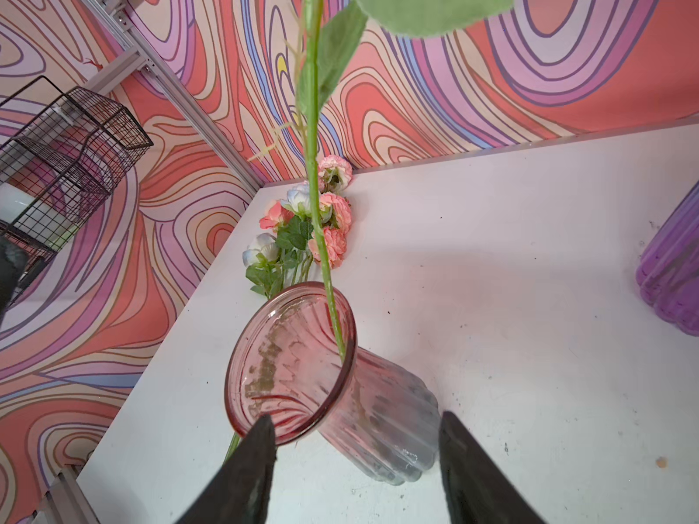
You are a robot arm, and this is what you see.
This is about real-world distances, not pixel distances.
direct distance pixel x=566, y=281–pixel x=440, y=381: 180 millimeters
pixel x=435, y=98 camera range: 505 millimeters
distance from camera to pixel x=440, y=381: 339 millimeters
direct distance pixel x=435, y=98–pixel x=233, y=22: 394 millimeters
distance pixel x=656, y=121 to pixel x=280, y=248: 622 millimeters
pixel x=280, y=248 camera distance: 607 millimeters
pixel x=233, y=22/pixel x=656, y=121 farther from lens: Pixel x=233, y=22
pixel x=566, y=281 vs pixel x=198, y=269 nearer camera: Pixel x=566, y=281
